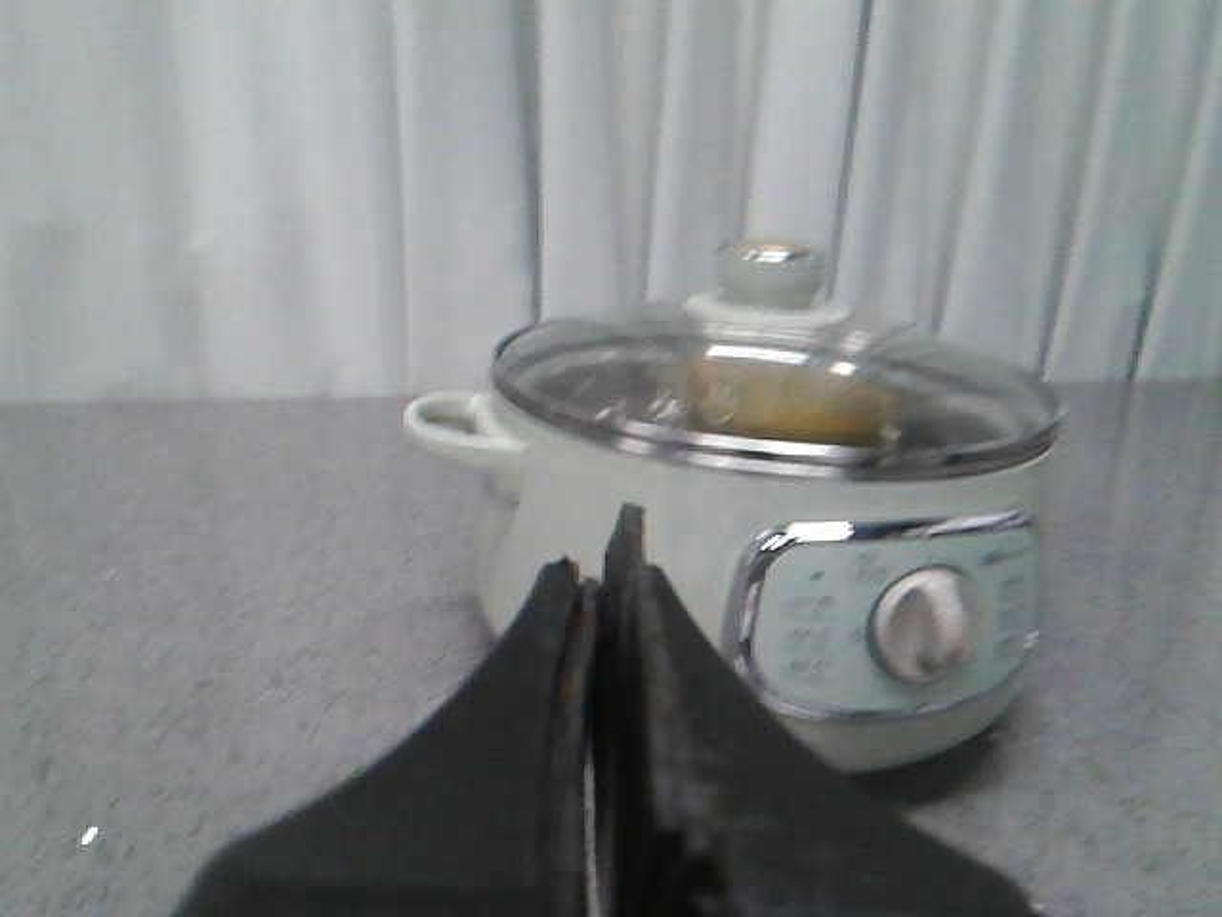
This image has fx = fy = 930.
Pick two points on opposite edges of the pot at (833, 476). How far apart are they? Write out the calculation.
Actual span ≈ 22.6 cm
Opposite edges: (493, 376), (1039, 595)
Apparent span = √((1039 - 493)² + (595 - 376)²) = 588 px
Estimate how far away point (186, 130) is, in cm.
71.1
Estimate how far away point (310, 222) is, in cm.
75.7
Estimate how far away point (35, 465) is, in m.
0.62
